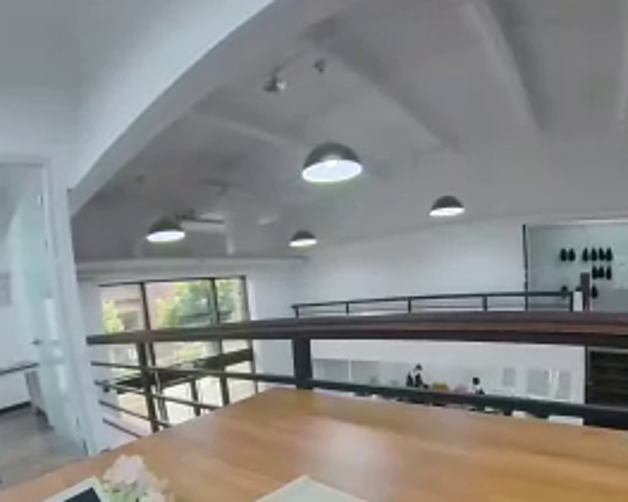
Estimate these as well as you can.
1. Identify whichever of the point at (177, 60) and the point at (187, 309) lies farther from the camera.
(A) the point at (187, 309)
(B) the point at (177, 60)
(A) the point at (187, 309)
2. Which one's nearer, the point at (402, 154) or the point at (349, 72)?
(A) the point at (349, 72)
(B) the point at (402, 154)
(A) the point at (349, 72)
3. is the camera less than 2 meters away from the point at (364, 63)
(A) Yes
(B) No
(B) No
4. the depth at the point at (48, 280)?
(A) 4.7 meters
(B) 2.5 meters
(C) 8.8 meters
(B) 2.5 meters
